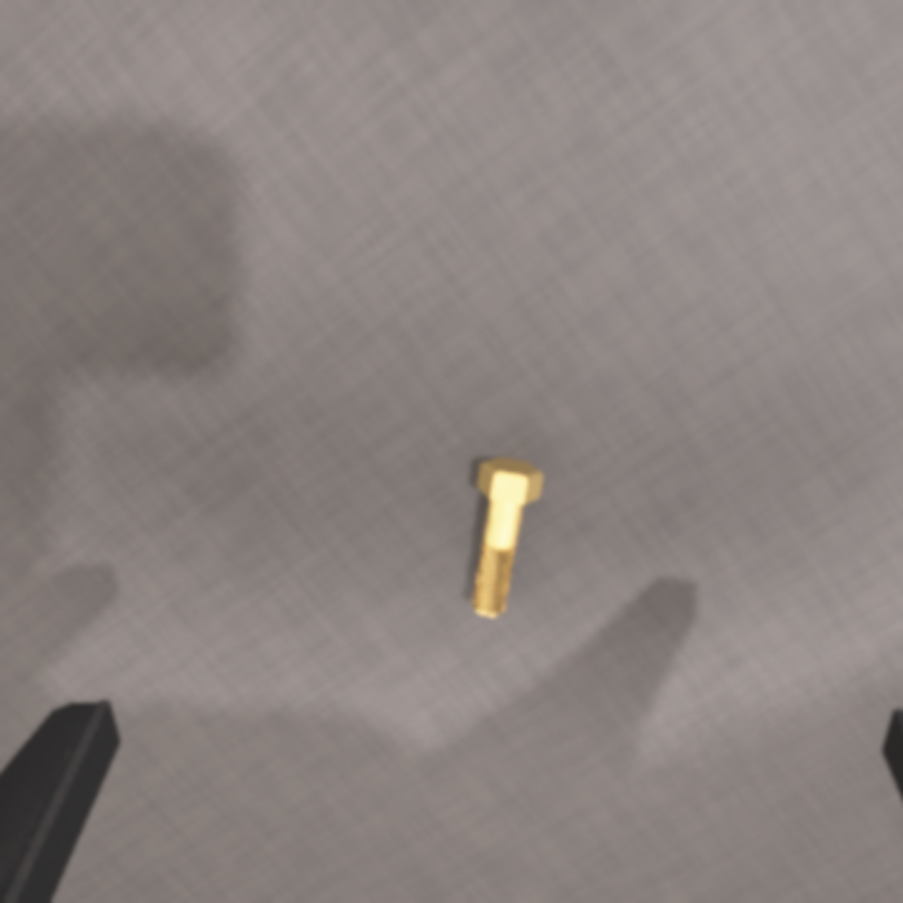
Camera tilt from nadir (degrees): 18
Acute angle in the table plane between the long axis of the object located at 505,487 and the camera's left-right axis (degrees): 82
